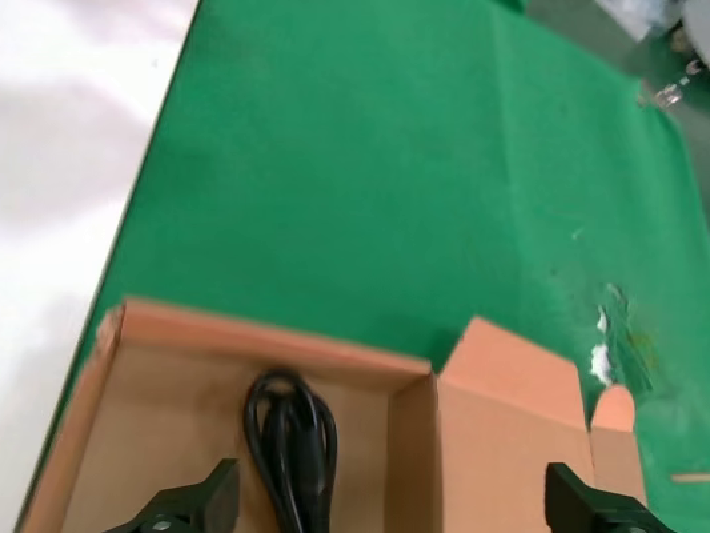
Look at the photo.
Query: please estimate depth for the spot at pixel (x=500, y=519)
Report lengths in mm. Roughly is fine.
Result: about 299 mm
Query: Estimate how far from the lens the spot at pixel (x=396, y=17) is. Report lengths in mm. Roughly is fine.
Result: about 515 mm
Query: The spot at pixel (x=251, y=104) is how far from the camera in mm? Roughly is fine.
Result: about 397 mm
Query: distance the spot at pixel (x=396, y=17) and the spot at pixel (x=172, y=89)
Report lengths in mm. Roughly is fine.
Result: about 253 mm
